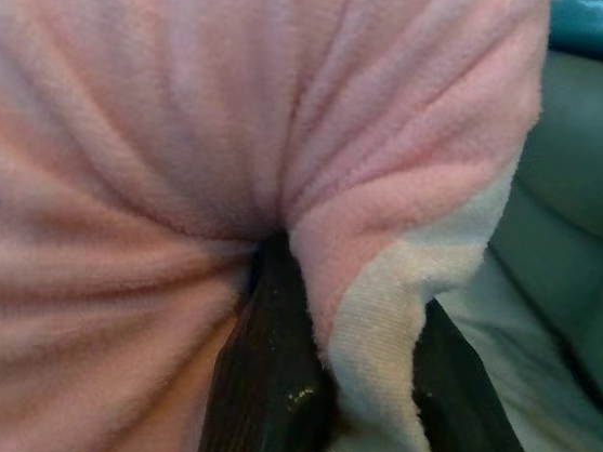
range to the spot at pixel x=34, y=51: 7 centimeters.
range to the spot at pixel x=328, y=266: 6 centimeters.
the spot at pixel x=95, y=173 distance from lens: 7 centimeters.
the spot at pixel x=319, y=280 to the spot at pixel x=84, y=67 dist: 5 centimeters.
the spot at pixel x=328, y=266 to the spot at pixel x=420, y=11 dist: 4 centimeters.
